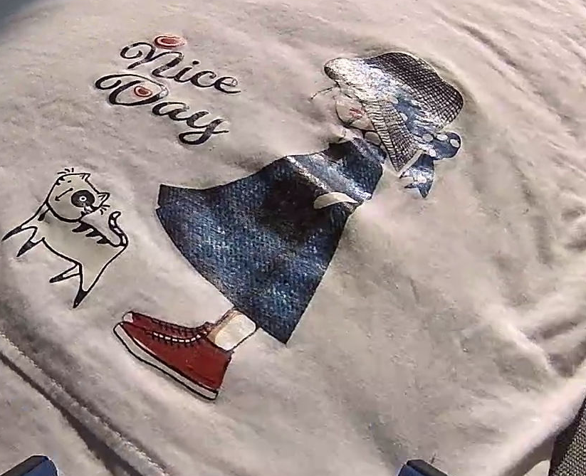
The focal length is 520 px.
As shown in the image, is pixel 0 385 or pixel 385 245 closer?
pixel 0 385

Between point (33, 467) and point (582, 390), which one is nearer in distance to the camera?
point (33, 467)

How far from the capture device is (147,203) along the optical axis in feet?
0.631

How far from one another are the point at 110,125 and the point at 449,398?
0.169m

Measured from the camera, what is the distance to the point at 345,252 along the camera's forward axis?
0.184 meters

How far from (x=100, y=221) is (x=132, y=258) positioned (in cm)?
2.1

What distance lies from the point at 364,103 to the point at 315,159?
0.137 ft

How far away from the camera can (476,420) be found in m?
0.154

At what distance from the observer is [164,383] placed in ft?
0.503

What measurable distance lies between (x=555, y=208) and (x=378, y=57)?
0.108m

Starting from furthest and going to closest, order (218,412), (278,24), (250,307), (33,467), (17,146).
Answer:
1. (278,24)
2. (17,146)
3. (250,307)
4. (218,412)
5. (33,467)

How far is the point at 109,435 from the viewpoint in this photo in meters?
0.143

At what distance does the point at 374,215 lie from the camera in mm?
194

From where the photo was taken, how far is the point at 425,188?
206 millimetres

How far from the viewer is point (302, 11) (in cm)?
26.8

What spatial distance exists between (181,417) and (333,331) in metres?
0.055

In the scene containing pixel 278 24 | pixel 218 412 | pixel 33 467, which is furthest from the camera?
pixel 278 24

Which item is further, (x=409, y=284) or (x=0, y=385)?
(x=409, y=284)

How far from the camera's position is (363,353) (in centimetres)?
16.5

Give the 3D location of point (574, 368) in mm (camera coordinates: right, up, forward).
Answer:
(100, -41, 164)

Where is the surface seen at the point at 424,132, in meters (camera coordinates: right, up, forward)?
(0.057, 0.047, 0.225)

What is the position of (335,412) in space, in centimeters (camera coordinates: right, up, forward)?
(1.3, -5.1, 15.3)

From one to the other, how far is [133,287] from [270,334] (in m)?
0.048
